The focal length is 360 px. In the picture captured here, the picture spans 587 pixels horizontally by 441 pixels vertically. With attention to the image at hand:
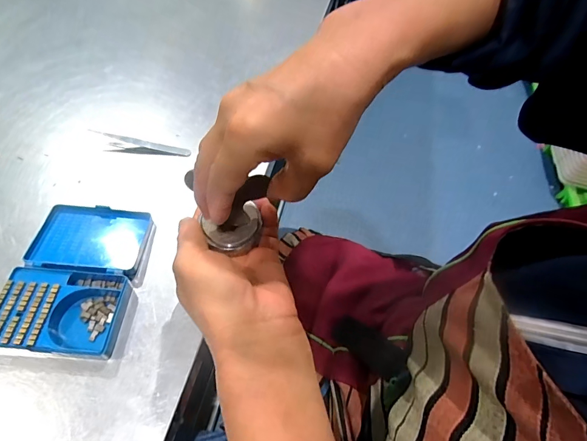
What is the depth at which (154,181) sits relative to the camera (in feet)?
1.360

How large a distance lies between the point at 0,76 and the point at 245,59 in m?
0.352

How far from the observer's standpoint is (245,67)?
21.36 inches

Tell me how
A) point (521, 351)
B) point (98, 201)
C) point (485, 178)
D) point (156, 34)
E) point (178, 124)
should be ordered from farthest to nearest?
1. point (485, 178)
2. point (156, 34)
3. point (178, 124)
4. point (98, 201)
5. point (521, 351)

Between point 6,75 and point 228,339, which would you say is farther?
point 6,75

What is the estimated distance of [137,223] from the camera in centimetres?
37.2

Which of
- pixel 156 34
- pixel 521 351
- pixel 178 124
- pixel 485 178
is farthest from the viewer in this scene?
pixel 485 178

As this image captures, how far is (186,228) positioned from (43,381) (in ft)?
0.595

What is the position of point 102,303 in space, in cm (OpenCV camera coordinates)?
(-17.5, 7.5, 32.5)

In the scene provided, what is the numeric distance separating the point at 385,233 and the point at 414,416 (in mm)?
1159

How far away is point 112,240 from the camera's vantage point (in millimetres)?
355

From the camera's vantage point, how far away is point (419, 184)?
1.433 m

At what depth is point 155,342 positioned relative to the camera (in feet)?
1.044

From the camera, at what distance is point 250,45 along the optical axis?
57.2 cm

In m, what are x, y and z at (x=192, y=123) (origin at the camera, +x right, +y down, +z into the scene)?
(-0.134, -0.128, 0.461)

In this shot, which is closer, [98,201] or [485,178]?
[98,201]

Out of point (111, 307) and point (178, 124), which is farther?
point (178, 124)

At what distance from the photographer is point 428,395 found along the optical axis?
239 mm

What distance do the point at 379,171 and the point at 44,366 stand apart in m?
1.245

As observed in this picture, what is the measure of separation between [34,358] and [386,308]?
34.7 centimetres

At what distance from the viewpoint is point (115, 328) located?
12.51 inches

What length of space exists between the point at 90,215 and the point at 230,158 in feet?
0.831

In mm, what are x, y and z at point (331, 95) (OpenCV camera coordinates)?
(19, -66, 187)
